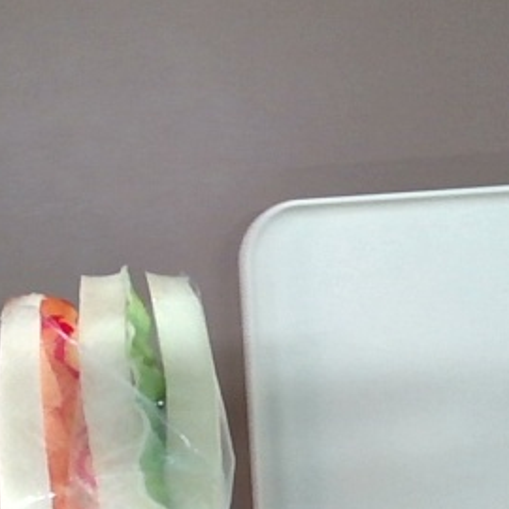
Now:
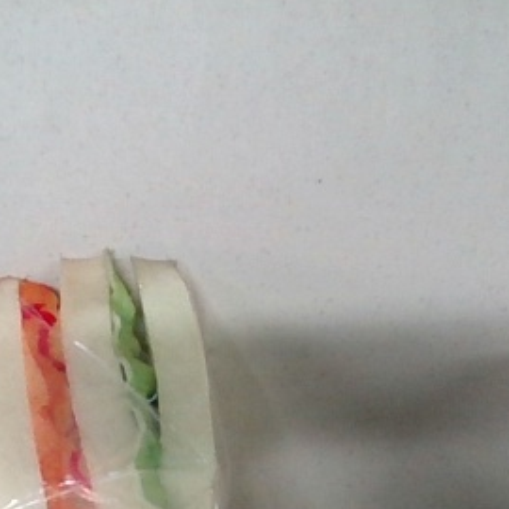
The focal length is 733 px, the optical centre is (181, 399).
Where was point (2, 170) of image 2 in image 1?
[375, 284]
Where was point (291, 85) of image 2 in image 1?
[497, 250]
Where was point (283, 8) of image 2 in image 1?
[495, 219]
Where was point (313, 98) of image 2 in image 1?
[506, 255]
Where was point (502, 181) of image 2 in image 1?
out of view
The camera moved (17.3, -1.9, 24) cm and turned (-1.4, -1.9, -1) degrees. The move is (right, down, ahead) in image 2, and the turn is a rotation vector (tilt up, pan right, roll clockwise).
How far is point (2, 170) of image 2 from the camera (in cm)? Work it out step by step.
Same point in image 1: (375, 284)
Lens distortion: small
With the camera's turn undone = (375, 284) rotated by (1.4, 1.9, 1) degrees = (404, 268)
Parallax in x = 404 - 2 = 402 px
Pixels from centre = 404 - 181 = 223 px
Depth = (focal length × move right - pixels from centre × move ahead) / parallax = (733 × 17.3 - 223 × 24) / 402 = (12680.9 - 5352) / 402 = 7328.9 / 402 = 18.2 cm
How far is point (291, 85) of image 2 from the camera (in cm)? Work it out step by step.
Same point in image 1: (497, 250)
Lens distortion: small
With the camera's turn undone = (497, 250) rotated by (1.4, 1.9, 1) degrees = (531, 235)
Parallax in x = 531 - 291 = 240 px
Pixels from centre = 531 - 181 = 350 px
Depth = (focal length × move right - pixels from centre × move ahead) / parallax = (733 × 17.3 - 350 × 24) / 240 = (12680.9 - 8400) / 240 = 4280.9 / 240 = 17.8 cm
